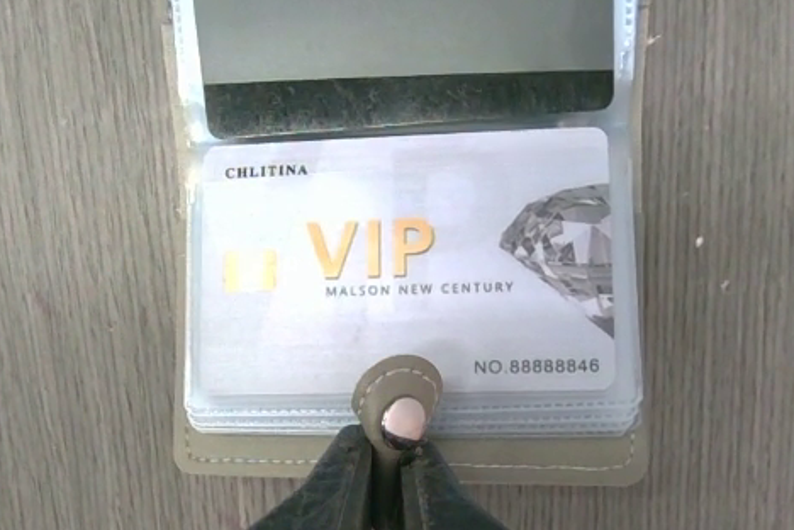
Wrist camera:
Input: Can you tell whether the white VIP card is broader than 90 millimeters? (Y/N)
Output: N
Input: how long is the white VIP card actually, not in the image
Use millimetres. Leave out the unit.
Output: 89
